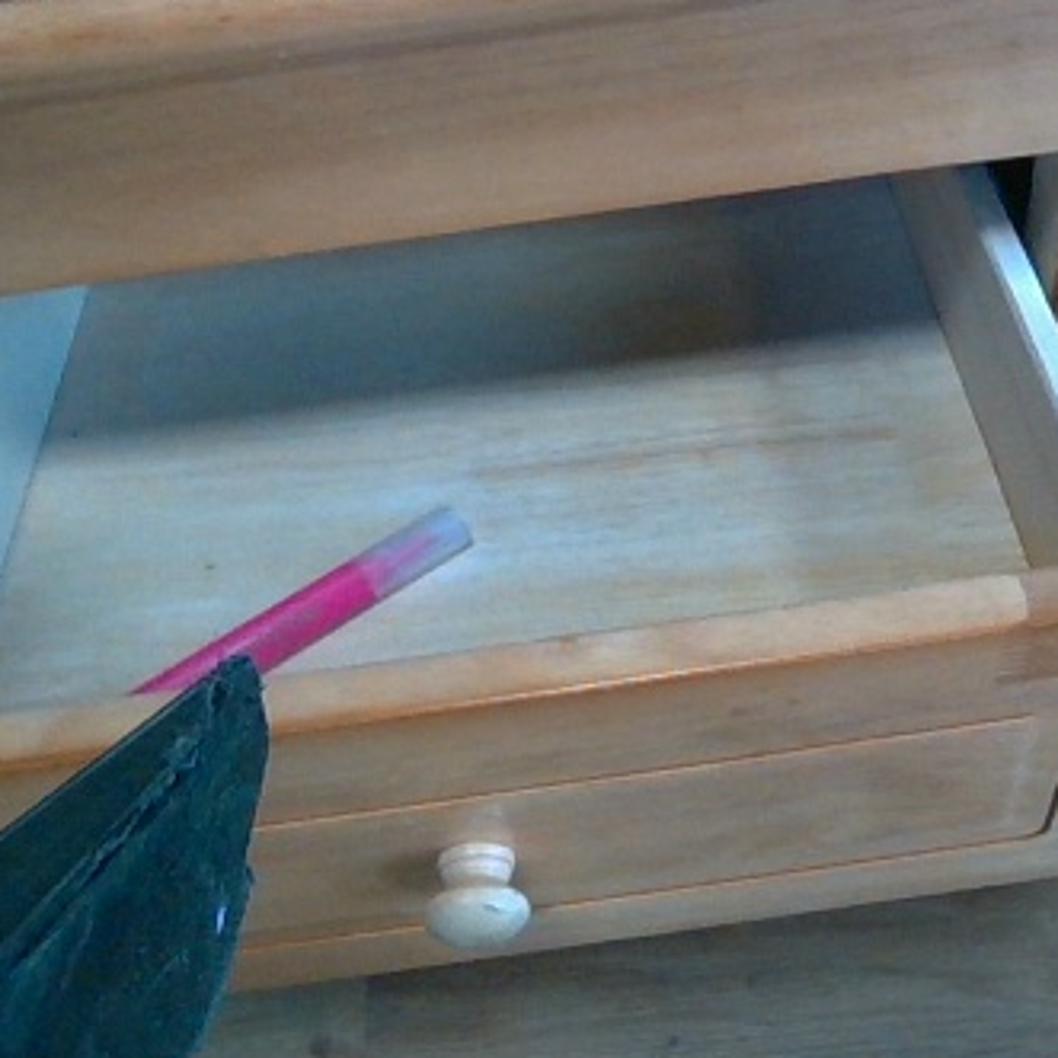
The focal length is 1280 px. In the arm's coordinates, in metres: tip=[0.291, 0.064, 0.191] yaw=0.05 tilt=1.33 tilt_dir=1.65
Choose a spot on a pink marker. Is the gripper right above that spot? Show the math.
Pink marker: pixel (305, 605)
Spot straight below the gripper: (787, 926)
Error right in the picture ≈ -0.146 m
Error up in the picture ≈ 0.184 m
Picture right, in the arm's axes = (cos(yaw), sin(yaw)) = (cos(0.05), sin(0.05)) = (0.999, 0.050)
Picture up, in the arm's axes = (-sin(yaw), cos(yaw)) = (-0.050, 0.999)
Move = error right × picture right + error up × picture up = -0.146 × (0.999, 0.050) + 0.184 × (-0.050, 0.999) = (-0.155, 0.177) m
Goal = tip + move = (0.291, 0.064) + (-0.155, 0.177) = (0.136, 0.241) m
Distance to move = √((-0.155)² + 0.177²) = 0.235 m
Lined up (within 0.02 m)? 0.235 ≥ 0.02, so no
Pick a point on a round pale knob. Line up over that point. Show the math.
Round pale knob: pixel (477, 893)
Spot straight below the gripper: (787, 926)
Error right in the picture ≈ -0.073 m
Error up in the picture ≈ 0.076 m
Picture right, in the arm's axes = (cos(yaw), sin(yaw)) = (cos(0.05), sin(0.05)) = (0.999, 0.050)
Picture up, in the arm's axes = (-sin(yaw), cos(yaw)) = (-0.050, 0.999)
Move = error right × picture right + error up × picture up = -0.073 × (0.999, 0.050) + 0.076 × (-0.050, 0.999) = (-0.077, 0.072) m
Goal = tip + move = (0.291, 0.064) + (-0.077, 0.072) = (0.214, 0.136) m
Distance to move = √((-0.077)² + 0.072²) = 0.105 m
Already lined up (within 0.02 m)? 0.105 ≥ 0.02, so no
